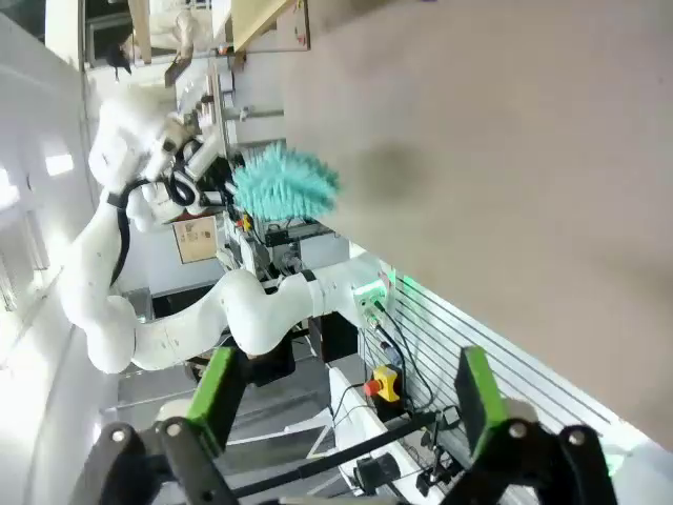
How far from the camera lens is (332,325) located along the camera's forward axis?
2355 millimetres

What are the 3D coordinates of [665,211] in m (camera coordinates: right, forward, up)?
(0.252, 0.211, 0.037)

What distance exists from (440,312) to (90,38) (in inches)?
177.20

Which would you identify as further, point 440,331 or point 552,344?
point 440,331

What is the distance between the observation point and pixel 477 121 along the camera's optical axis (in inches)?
14.98

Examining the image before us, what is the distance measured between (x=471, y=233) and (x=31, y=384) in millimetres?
2998

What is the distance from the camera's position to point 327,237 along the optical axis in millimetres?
2119

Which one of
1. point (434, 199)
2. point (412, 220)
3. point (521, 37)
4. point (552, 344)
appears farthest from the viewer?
point (412, 220)

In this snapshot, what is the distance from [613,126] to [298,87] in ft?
2.420

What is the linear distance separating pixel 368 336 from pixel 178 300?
400.2 cm

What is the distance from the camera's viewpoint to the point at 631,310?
255 millimetres

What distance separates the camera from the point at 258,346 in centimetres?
82.5

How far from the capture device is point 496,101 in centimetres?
34.6

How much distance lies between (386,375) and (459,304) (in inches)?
20.62

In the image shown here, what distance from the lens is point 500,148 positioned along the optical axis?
363 mm

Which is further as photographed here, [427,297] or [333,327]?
[333,327]

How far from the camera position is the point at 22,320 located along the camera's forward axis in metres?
2.242

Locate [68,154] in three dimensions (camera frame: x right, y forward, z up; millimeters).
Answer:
(-3093, 3486, 1215)

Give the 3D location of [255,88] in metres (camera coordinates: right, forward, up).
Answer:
(-0.921, 3.891, 1.909)

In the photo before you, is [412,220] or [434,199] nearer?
[434,199]

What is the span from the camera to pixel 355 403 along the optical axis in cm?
102.2

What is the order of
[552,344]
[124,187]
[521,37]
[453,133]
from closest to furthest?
1. [521,37]
2. [552,344]
3. [453,133]
4. [124,187]

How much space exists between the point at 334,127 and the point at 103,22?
416.9 centimetres
